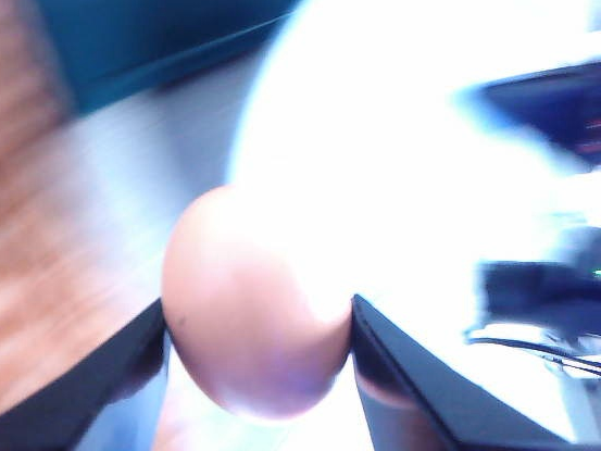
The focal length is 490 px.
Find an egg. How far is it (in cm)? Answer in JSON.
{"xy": [257, 315], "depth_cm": 10.5}
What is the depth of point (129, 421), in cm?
9.1
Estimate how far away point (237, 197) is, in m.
0.120
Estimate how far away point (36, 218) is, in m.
0.211
